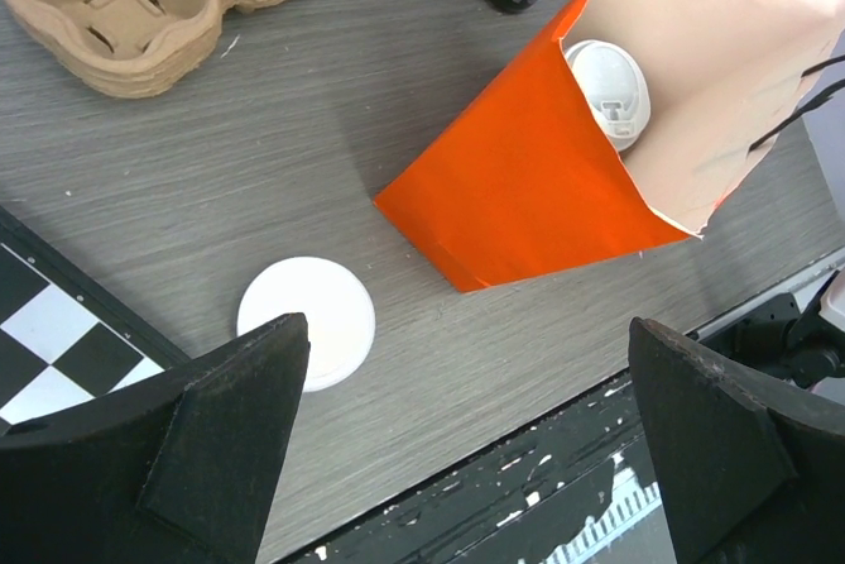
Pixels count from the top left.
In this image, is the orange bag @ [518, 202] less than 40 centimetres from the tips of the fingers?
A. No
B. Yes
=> B.
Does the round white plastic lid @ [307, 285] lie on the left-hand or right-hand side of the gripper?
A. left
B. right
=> A.
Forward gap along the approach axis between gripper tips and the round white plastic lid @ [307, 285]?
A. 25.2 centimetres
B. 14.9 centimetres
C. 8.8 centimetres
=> B.
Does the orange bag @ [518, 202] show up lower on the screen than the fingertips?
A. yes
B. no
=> B.
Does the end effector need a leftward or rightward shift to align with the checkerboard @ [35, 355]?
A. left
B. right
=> A.
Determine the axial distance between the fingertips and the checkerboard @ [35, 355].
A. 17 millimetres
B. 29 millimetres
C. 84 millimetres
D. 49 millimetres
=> C.
